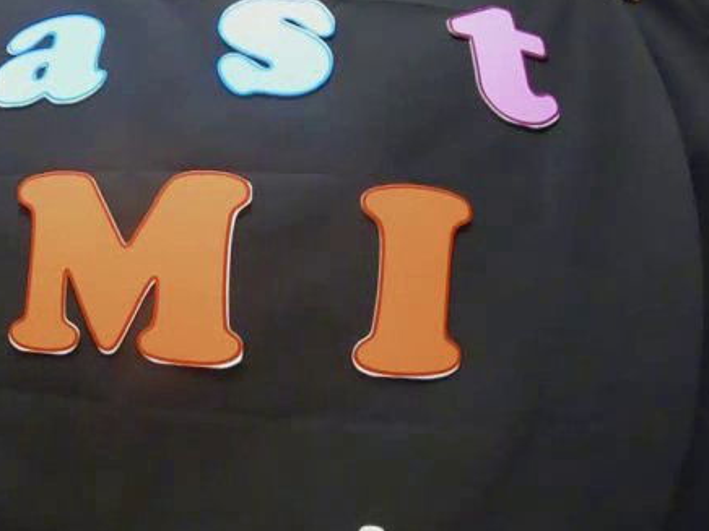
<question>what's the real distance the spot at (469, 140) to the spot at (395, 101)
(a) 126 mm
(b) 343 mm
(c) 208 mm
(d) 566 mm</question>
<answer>a</answer>
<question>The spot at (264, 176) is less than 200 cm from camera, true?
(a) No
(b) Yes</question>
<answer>b</answer>
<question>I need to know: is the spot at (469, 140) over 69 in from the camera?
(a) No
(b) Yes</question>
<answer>a</answer>
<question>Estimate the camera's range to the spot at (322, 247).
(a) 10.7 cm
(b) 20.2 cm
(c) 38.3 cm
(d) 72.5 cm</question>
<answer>d</answer>
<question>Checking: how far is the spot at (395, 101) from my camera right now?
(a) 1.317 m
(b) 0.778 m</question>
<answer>b</answer>
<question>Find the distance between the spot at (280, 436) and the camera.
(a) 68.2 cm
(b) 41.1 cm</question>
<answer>a</answer>
